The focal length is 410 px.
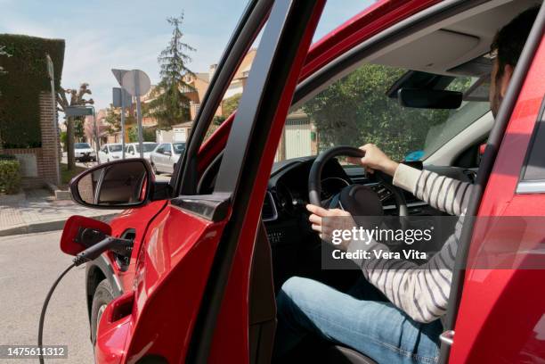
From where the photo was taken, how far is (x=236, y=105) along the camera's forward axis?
49.6 inches

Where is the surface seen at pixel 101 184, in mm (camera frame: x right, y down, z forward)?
(-673, 9, 1604)

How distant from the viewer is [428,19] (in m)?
1.48

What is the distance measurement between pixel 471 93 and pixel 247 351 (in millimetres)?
2294

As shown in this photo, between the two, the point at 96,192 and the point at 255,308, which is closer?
the point at 255,308

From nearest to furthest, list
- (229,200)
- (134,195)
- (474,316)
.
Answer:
(474,316) < (229,200) < (134,195)

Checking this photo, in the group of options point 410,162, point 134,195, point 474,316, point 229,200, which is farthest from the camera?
point 410,162

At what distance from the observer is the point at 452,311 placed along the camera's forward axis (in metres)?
0.91

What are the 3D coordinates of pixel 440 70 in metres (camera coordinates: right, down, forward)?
(0.98, -0.65, 2.37)

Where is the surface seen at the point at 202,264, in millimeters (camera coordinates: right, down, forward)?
(-181, 214, 1055)

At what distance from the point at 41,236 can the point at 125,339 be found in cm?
699

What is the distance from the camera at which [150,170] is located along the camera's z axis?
150 cm

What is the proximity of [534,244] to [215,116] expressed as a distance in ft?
3.24

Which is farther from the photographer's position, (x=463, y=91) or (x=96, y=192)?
(x=463, y=91)

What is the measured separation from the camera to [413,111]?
275cm

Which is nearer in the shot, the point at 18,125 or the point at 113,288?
the point at 113,288

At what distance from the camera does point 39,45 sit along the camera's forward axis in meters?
12.6

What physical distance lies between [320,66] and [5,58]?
13.9 meters

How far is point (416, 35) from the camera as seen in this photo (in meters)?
1.56

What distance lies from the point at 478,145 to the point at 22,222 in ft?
25.8

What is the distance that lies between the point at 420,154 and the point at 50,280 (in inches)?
168

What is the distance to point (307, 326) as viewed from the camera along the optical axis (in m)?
1.59

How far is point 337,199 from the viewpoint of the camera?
5.62 feet
